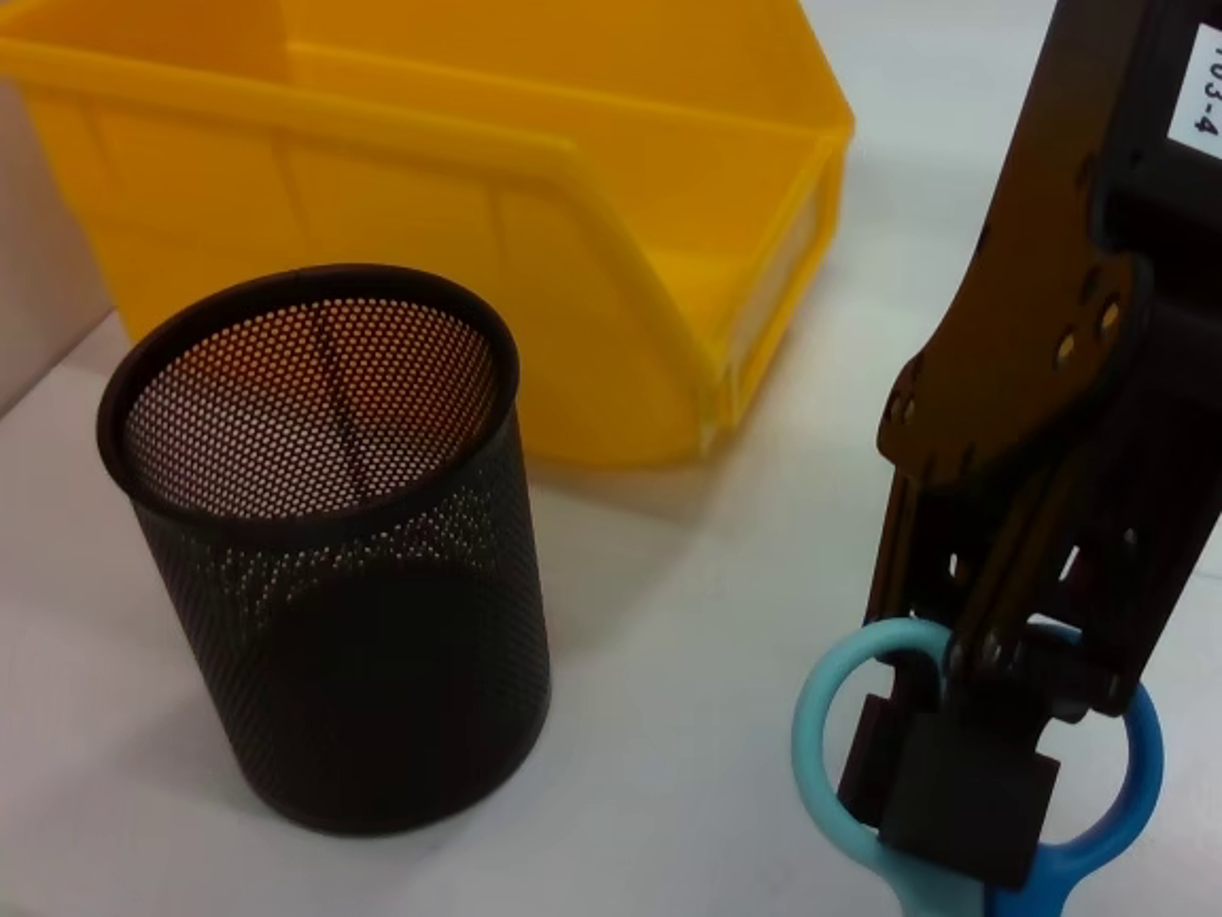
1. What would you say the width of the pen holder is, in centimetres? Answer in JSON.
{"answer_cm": 7.6}
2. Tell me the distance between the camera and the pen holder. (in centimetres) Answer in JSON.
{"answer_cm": 24.2}
